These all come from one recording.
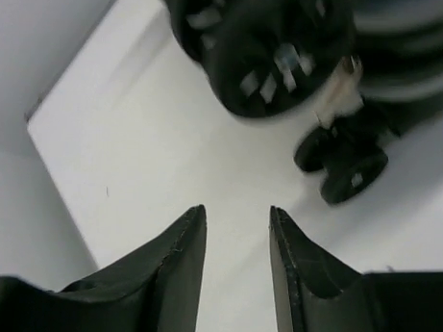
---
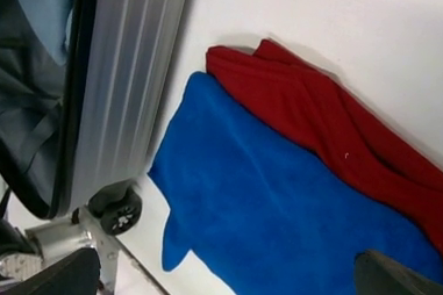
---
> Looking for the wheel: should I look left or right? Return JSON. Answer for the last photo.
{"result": "left"}
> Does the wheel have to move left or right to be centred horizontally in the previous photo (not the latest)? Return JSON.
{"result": "left"}
